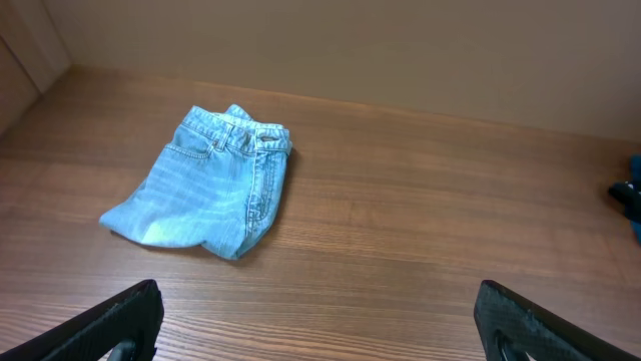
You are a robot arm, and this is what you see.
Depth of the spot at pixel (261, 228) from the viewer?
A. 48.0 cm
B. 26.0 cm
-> A
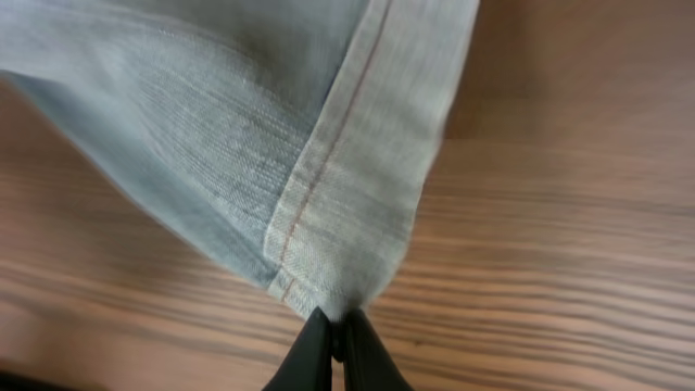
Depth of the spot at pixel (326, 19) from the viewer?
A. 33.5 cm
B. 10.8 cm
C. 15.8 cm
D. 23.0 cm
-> C
